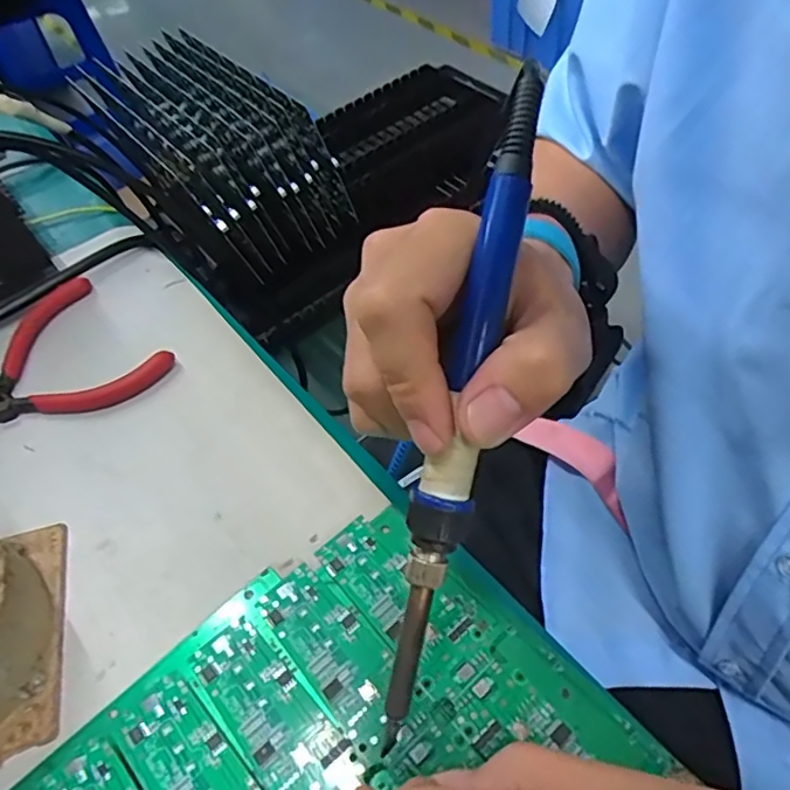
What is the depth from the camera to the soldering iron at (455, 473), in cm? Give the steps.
Edges: (541, 90), (382, 749)
True span parallel to the image plane ≈ 21.0 cm
Apparent span = √((541 - 382)² + (749 - 90)²) = 678 px
Focal length ≈ 650 px
Depth = focal length · true span / apparent span = 650 · 21.0 / 678 = 20.1 cm
